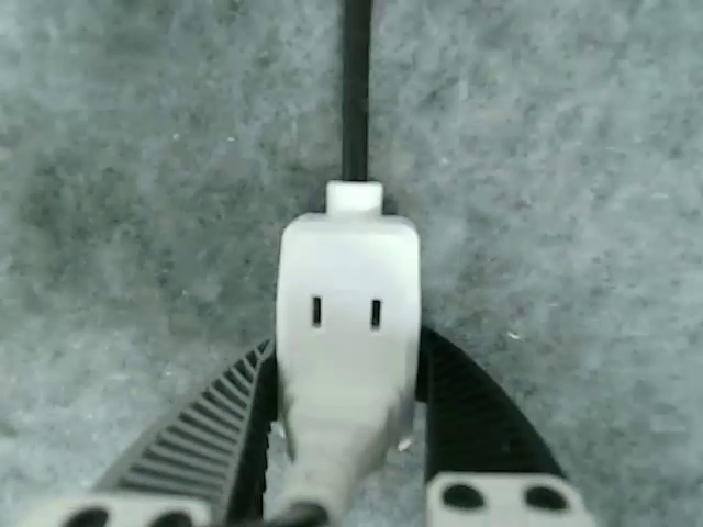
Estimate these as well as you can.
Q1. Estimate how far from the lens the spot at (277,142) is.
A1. 9.5 cm.

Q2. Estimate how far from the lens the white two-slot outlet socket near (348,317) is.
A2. 9.9 cm.

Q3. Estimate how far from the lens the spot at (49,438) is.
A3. 12.6 cm.

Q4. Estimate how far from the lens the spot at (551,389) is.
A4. 12.2 cm.

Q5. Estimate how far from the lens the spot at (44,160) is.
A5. 9.4 cm.

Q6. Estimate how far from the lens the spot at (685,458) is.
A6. 13.2 cm.

